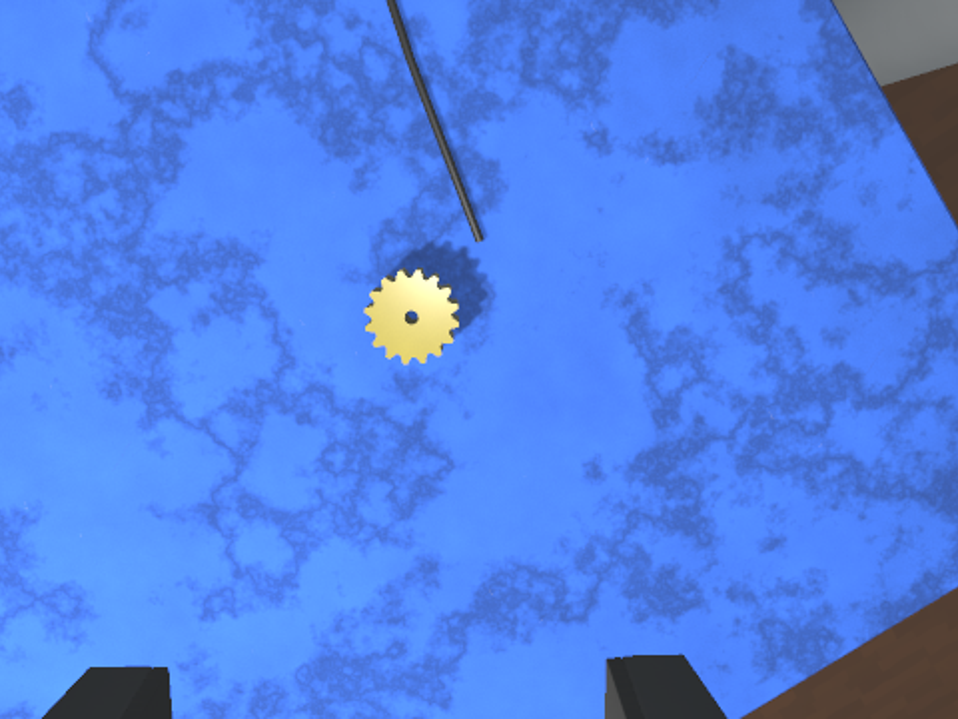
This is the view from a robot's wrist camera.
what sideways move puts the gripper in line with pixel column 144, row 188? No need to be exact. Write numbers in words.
left by thirteen centimetres
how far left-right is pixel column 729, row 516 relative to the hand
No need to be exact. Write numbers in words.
right by fourteen centimetres
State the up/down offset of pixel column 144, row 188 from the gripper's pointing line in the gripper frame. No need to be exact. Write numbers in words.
up by seven centimetres
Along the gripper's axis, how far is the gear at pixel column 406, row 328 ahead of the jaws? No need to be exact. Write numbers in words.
twenty-seven centimetres
